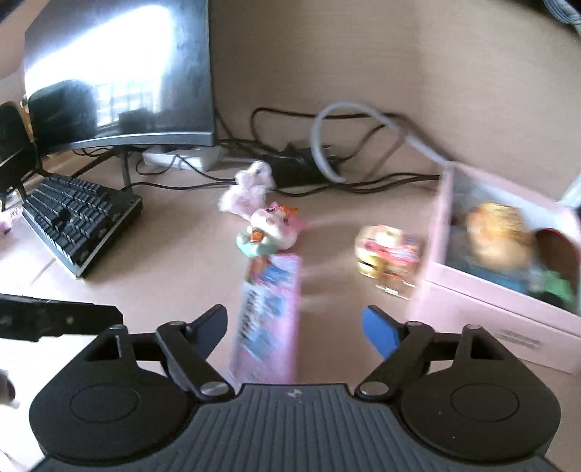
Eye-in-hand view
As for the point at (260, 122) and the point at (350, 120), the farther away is the point at (260, 122).
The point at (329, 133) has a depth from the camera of 0.37 metres.
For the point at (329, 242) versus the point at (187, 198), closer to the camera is the point at (329, 242).
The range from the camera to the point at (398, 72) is 0.27 metres.
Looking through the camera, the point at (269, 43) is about 0.31 metres away.
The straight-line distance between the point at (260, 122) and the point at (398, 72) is 0.23 metres.
